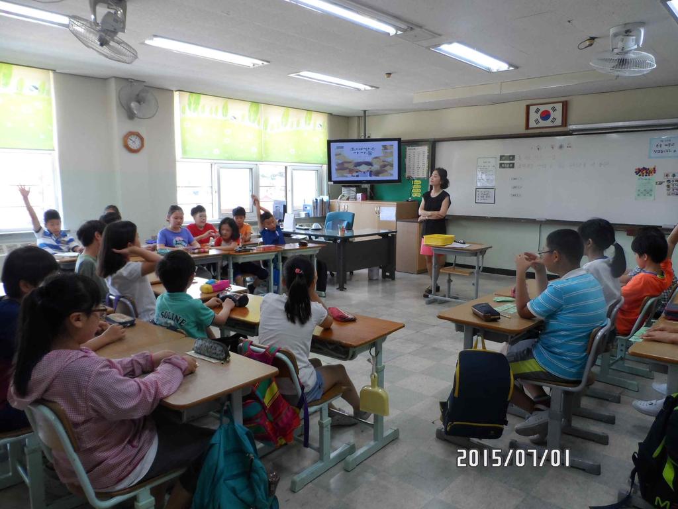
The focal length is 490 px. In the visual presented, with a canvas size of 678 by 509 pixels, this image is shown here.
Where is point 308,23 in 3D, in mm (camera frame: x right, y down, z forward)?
(-246, -1845, 3902)

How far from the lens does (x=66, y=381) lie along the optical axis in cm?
142

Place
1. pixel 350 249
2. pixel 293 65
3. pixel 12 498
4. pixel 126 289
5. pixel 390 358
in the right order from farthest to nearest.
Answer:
pixel 350 249 → pixel 293 65 → pixel 390 358 → pixel 126 289 → pixel 12 498

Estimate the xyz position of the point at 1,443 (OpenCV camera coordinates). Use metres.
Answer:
(-1.28, 0.72, 1.86)

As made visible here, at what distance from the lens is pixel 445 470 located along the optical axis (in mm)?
2428

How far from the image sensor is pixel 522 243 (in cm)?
748

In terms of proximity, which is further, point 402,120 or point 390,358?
point 402,120

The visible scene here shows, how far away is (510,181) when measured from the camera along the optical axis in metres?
7.43

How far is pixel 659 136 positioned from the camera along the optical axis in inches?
241

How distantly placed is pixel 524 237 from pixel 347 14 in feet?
16.1

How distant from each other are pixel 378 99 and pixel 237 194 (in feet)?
8.69

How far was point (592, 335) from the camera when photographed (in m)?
2.37

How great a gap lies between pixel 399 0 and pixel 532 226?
4.84m

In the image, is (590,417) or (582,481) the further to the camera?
(590,417)

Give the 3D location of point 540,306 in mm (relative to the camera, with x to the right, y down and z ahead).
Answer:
(1012, 261, 2451)

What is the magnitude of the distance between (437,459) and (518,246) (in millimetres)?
5618

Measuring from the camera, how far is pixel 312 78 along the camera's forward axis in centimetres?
597

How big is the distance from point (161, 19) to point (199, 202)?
3.73 m

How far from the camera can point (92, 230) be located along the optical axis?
3.05 m

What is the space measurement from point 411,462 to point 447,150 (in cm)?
634

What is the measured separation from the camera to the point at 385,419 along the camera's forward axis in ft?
9.68

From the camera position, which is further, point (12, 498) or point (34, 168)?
point (34, 168)

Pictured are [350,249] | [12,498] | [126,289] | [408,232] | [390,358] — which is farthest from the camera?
[408,232]
